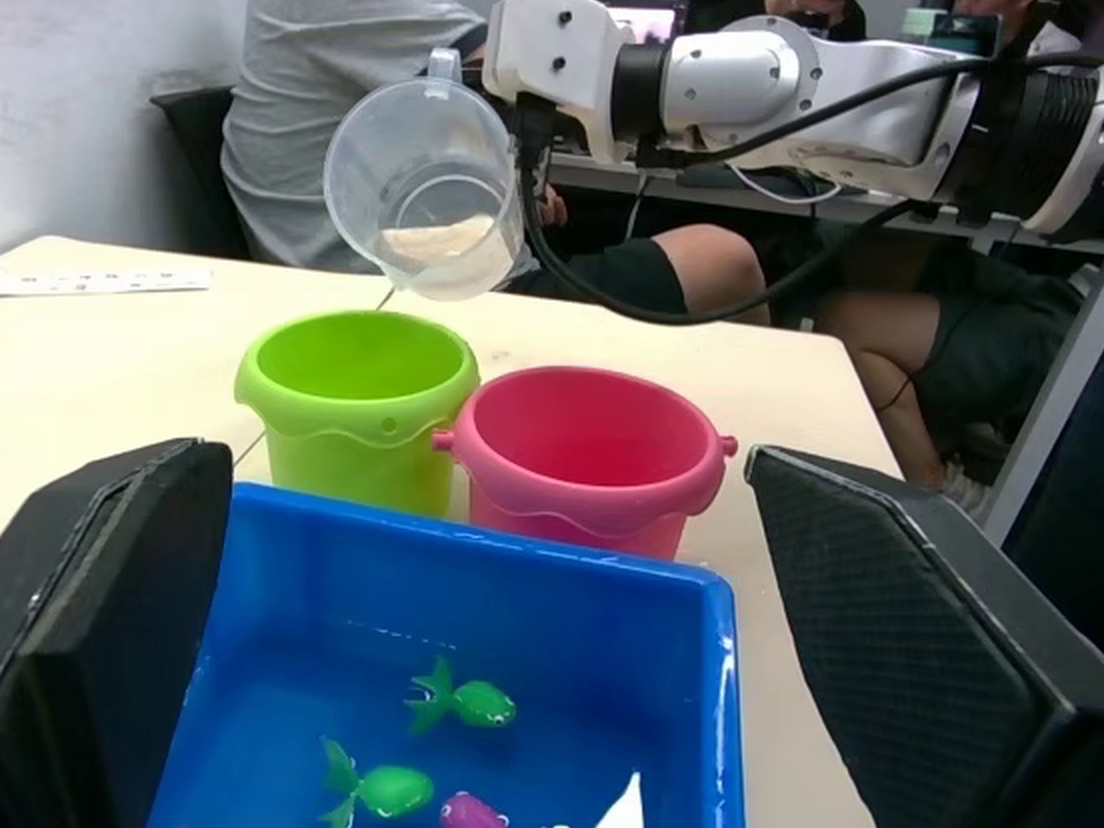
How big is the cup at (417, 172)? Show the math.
Actual span ≈ 10.9 cm
Endpoints: (368, 97), (492, 286)
Span in the image = sqrt((492 - 368)^2 + (286 - 97)^2) = 226 px
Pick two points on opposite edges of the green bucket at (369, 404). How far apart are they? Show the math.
Actual span ≈ 10.2 cm
Endpoints: (235, 378), (450, 421)
Span in the image = sqrt((450 - 235)^2 + (421 - 378)^2) = 219 px
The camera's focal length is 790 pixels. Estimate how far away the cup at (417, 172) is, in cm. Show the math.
Depth = focal length * actual span / span in the image = 790 * 10.9 / 226 = 38.1 cm
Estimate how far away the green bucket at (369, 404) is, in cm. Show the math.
Depth = focal length * actual span / span in the image = 790 * 10.2 / 219 = 36.8 cm
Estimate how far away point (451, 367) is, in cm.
39.0
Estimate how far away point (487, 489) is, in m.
0.314
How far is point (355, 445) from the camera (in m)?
0.343
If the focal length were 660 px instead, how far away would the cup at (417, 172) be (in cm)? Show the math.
Depth = focal length * actual span / span in the image = 660 * 10.9 / 226 = 31.8 cm
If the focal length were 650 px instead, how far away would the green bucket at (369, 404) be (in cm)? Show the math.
Depth = focal length * actual span / span in the image = 650 * 10.2 / 219 = 30.3 cm
